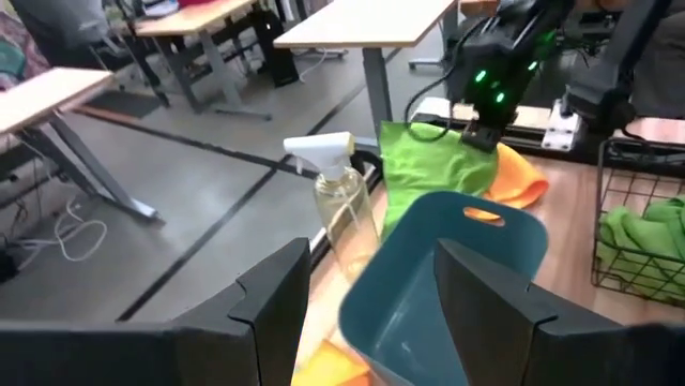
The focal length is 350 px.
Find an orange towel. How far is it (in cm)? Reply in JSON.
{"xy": [519, 186], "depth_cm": 63.6}
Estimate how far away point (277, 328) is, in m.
0.070
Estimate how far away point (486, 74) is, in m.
0.478
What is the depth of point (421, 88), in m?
2.882
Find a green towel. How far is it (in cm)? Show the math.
Location: (441, 165)
Opposite edges: (384, 180), (493, 178)
Apparent size = √((493 − 384)² + (180 − 178)²) = 109 px
Actual size ≈ 21.3 cm
Depth = focal length × actual size ÷ apparent size = 350 × 21.3 ÷ 109 = 68.4 cm
